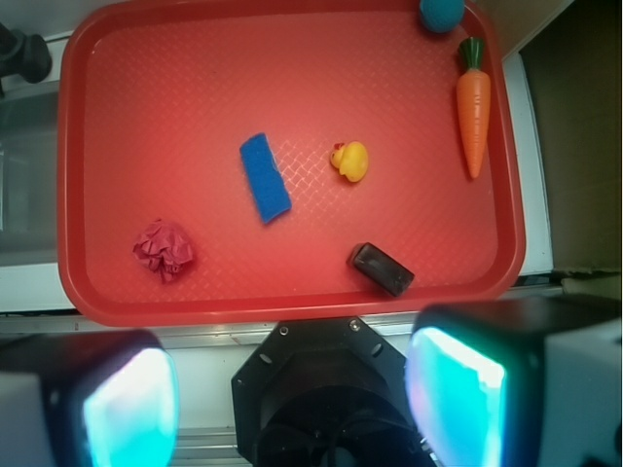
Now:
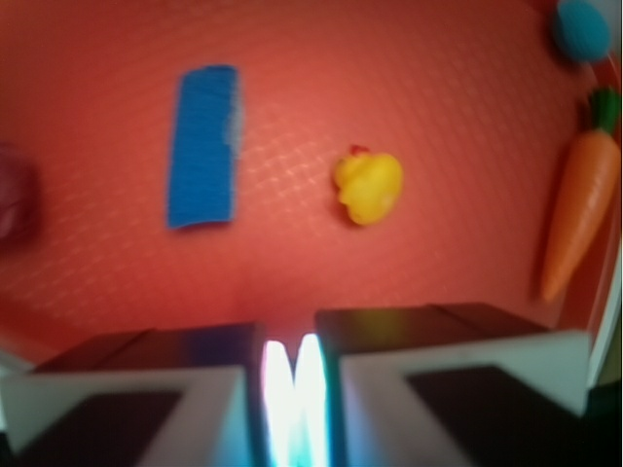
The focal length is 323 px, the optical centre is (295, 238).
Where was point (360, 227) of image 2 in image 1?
[356, 183]
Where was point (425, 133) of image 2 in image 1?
[370, 120]
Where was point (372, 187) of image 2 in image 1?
[353, 160]
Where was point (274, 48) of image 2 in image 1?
[273, 111]
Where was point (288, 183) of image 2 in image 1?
[311, 177]
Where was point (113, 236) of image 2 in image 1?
[235, 242]
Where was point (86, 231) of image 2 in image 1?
[219, 245]
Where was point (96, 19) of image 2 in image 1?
[173, 136]
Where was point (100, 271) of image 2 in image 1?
[236, 263]
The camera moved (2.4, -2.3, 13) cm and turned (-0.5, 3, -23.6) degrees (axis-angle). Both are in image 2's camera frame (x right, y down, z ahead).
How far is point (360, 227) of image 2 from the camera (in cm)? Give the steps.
Match in image 1: (356, 183)
Lens distortion: small
Corrected for the turn = (356, 183) rotated by (0.5, -3, 23.6) degrees = (356, 206)
Disparity in y = 206 - 227 = -21 px
Pixels from centre = 206 - 238 = -32 px
Depth = (focal length · move down - pixels from centre · move ahead) / disparity = (323 · (-2.3) - (-32) · 13) / (-21) = (-742.9 - (-416)) / (-21) = -326.9 / (-21) = 15.6 cm
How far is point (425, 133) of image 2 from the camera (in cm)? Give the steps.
Match in image 1: (370, 120)
Lens distortion: small
Corrected for the turn = (370, 120) rotated by (0.5, -3, 23.6) degrees = (394, 155)
Disparity in x = 394 - 425 = -31 px
Pixels from centre = 394 - 295 = 99 px
Depth = (focal length · move right - pixels from centre · move ahead) / disparity = (323 · 2.4 - 99 · 13) / (-31) = (775.2 - 1287) / (-31) = -511.8 / (-31) = 16.5 cm
